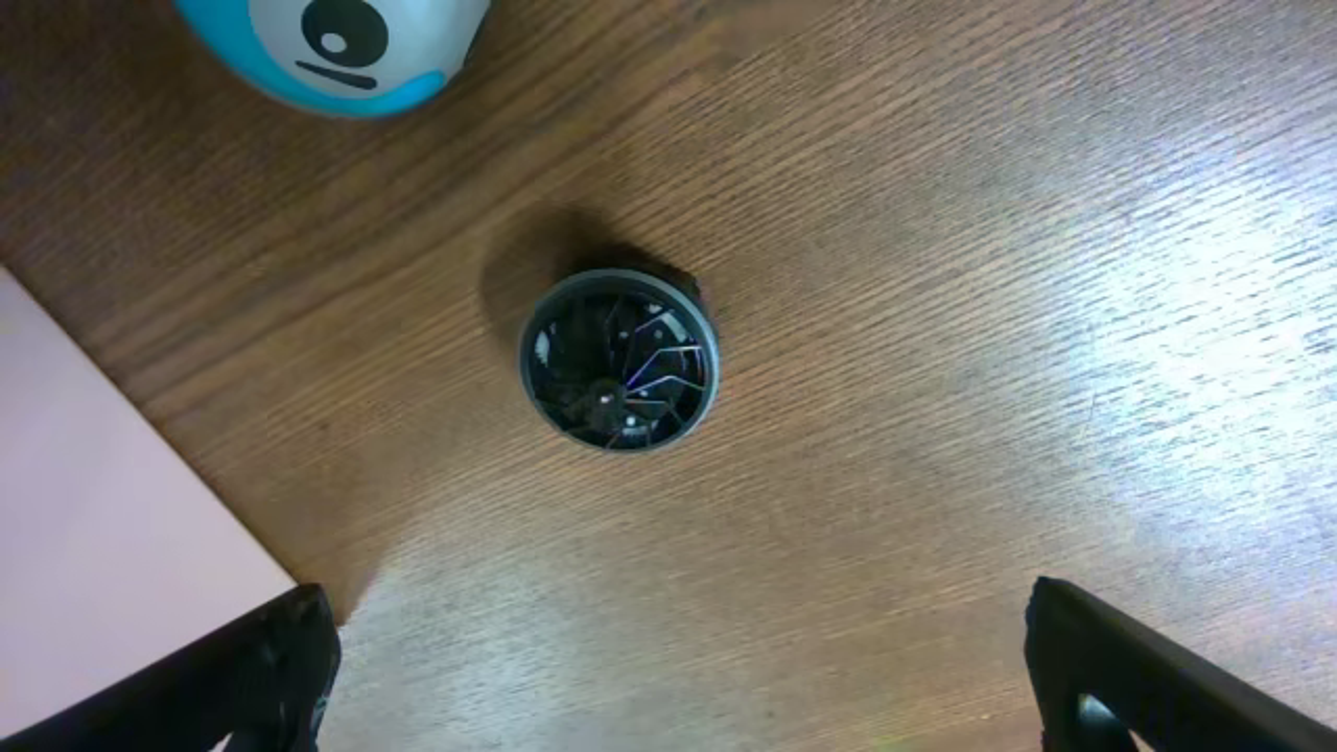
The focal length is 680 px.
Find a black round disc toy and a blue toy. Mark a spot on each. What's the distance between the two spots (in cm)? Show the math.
Black round disc toy: at (619, 351), depth ≈ 17.0 cm
Blue toy: at (356, 59), depth ≈ 12.2 cm
Offset in the image plane ≈ 6.8 cm
Depth offset = 17.0 - 12.2 = 4.8 cm
Total distance = sqrt(offset in the image plane^2 + depth offset^2) = sqrt(6.8^2 + 4.8^2) = 8.3 cm
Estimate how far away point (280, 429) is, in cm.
22.6
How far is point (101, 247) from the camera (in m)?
0.203
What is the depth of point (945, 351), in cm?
18.8
